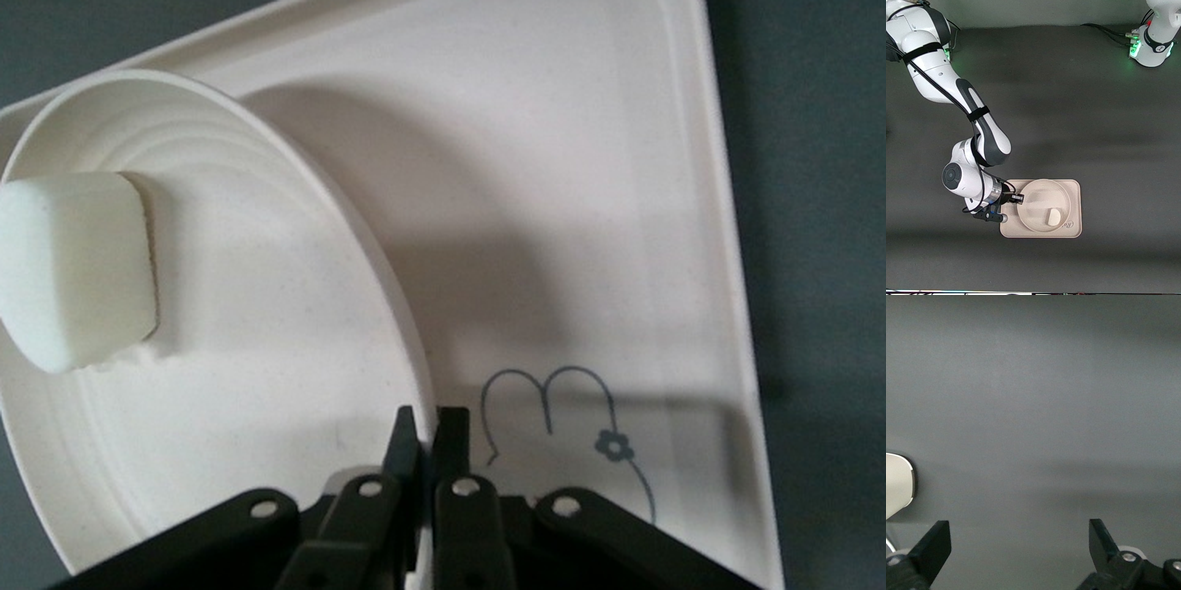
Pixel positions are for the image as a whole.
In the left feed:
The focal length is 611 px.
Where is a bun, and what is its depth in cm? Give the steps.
Location: (73, 269)
Edges: (57, 177), (82, 368)
Span in the image = sqrt((82 - 57)^2 + (368 - 177)^2) = 193 px
Actual span ≈ 5.8 cm
Depth = focal length * actual span / span in the image = 611 * 5.8 / 193 = 18.4 cm
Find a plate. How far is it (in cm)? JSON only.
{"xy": [251, 470], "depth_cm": 20.0}
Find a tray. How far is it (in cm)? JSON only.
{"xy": [615, 172], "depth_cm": 15.7}
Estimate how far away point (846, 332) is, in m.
0.140
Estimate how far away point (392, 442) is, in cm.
14.1
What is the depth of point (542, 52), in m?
0.163
